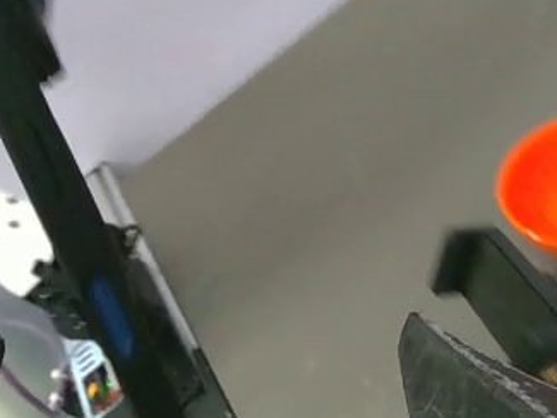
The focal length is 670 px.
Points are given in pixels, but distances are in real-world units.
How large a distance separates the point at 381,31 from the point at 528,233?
378mm

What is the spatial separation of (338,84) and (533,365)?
0.523m

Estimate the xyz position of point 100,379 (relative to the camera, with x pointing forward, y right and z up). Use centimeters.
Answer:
(63.1, -17.3, -16.5)

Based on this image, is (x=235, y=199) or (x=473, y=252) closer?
(x=473, y=252)

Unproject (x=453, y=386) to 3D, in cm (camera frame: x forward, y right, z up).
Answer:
(12.0, 3.1, -3.1)

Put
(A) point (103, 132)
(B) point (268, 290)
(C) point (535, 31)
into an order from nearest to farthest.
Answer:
(B) point (268, 290), (C) point (535, 31), (A) point (103, 132)

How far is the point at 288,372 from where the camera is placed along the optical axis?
543mm

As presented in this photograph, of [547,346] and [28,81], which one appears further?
[547,346]

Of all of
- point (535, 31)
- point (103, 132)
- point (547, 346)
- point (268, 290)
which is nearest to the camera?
point (547, 346)

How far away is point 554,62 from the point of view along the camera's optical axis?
2.016ft

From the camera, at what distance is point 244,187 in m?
0.710

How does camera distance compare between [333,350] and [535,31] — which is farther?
[535,31]

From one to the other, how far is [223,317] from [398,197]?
0.621ft

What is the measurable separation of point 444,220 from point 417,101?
0.151m

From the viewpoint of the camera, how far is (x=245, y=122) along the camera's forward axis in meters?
0.779

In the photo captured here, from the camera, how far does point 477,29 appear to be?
2.259 feet

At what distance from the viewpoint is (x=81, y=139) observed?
840 mm

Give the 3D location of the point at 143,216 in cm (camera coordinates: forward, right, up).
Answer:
(76.3, -15.6, -0.9)

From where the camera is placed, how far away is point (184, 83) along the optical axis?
858mm

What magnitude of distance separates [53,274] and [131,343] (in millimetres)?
387

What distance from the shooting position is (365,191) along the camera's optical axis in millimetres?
625

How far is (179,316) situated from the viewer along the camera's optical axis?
0.637 metres

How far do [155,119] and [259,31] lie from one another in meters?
0.173
